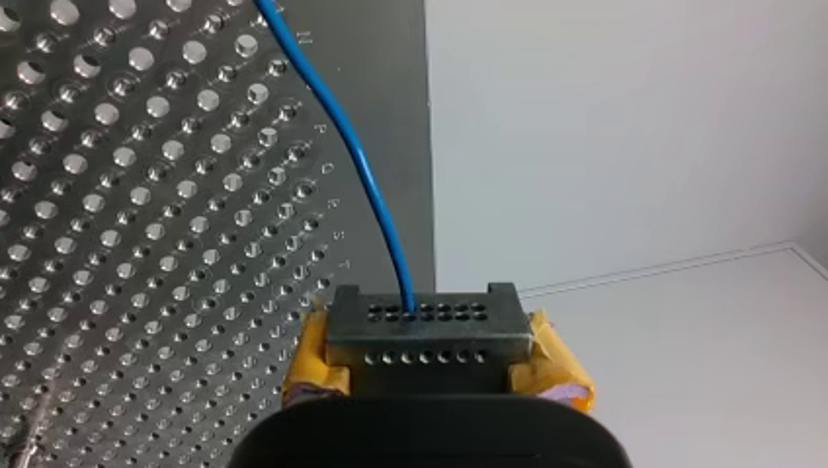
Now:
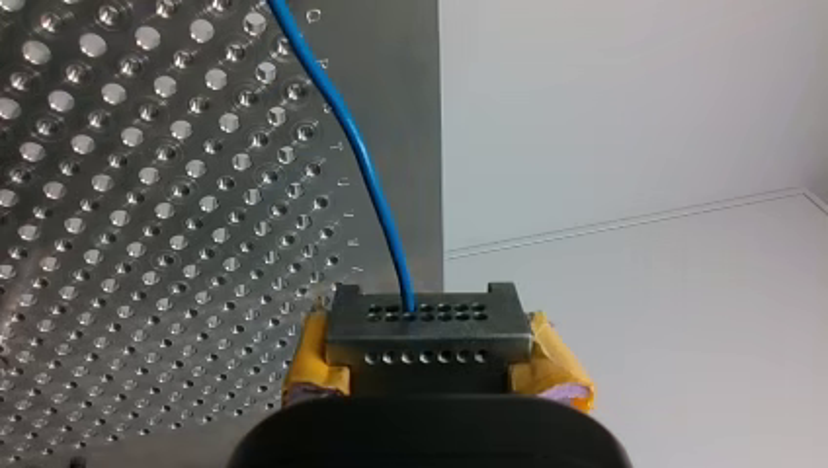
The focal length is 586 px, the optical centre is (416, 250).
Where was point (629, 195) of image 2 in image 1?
[621, 251]
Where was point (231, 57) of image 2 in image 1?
[254, 200]
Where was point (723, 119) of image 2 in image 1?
[709, 180]
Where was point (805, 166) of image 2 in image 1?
[791, 222]
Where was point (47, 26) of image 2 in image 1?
[101, 182]
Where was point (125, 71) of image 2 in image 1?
[165, 213]
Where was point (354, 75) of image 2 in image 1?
[358, 209]
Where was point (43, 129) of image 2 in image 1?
[91, 259]
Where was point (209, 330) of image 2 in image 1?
[224, 418]
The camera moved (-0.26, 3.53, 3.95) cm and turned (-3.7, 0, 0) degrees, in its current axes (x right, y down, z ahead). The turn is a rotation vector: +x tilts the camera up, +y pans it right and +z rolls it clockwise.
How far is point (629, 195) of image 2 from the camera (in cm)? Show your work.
Match in image 1: (621, 251)
Lens distortion: small
Without the rotation = (621, 251) rotated by (3.7, 0, 0) degrees = (621, 213)
Shift in y = 213 − 195 = 18 px
Pixels from centre = 213 − 250 = -37 px
Depth = (focal length × move down − pixels from centre × move ahead) ÷ shift = (586 × 3.53 − (-37) × 3.95) ÷ 18 = (2068.58 − (-146.15)) ÷ 18 = 2214.73 ÷ 18 = 123.0 cm
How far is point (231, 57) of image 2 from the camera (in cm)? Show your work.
Match in image 1: (254, 200)
Lens distortion: small
Without the rotation = (254, 200) rotated by (3.7, 0, 0) degrees = (253, 162)
Shift in y = 162 − 57 = 105 px
Pixels from centre = 162 − 250 = -88 px
Depth = (focal length × move down − pixels from centre × move ahead) ÷ shift = (586 × 3.53 − (-88) × 3.95) ÷ 105 = (2068.58 − (-347.6)) ÷ 105 = 2416.18 ÷ 105 = 23.0 cm
